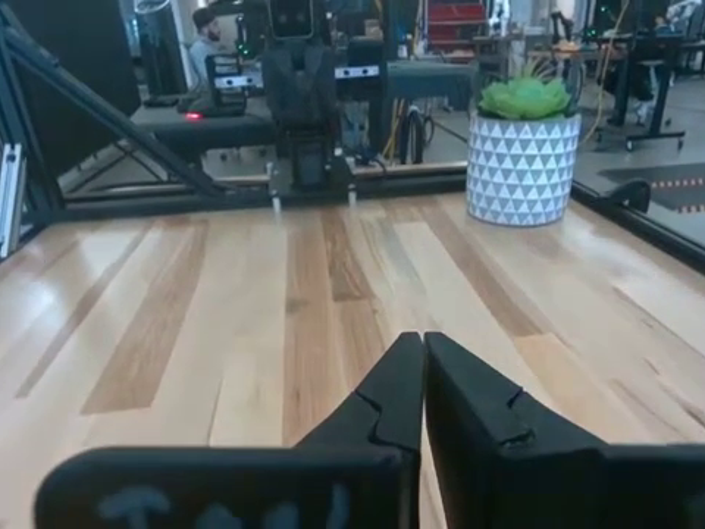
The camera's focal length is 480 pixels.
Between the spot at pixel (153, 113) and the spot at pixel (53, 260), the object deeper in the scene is the spot at pixel (153, 113).
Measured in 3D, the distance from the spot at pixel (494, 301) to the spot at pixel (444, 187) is 33.0 cm.
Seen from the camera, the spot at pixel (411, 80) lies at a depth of 107.4 cm.
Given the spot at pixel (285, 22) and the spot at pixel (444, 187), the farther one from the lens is the spot at pixel (444, 187).
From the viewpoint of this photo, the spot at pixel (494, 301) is 42.2 cm away.
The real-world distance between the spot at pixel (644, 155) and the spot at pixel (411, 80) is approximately 390.5 cm.
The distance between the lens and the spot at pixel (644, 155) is 407.3 cm.
